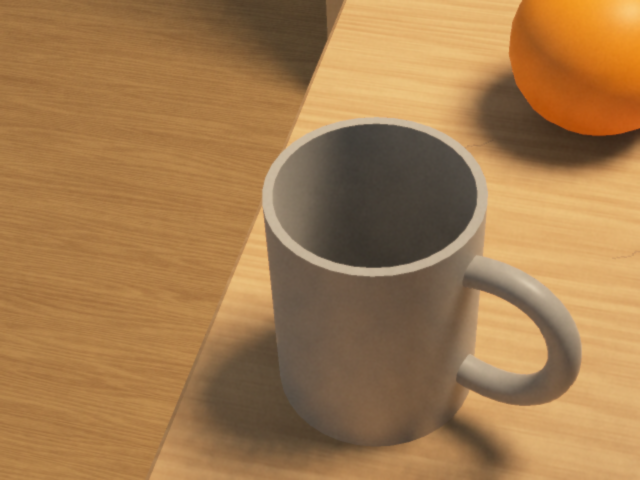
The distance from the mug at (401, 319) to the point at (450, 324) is 2.0 cm.
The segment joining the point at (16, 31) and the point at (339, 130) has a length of 180.6 cm.
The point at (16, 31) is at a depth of 208.1 cm.
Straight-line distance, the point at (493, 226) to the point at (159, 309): 122.1 cm.
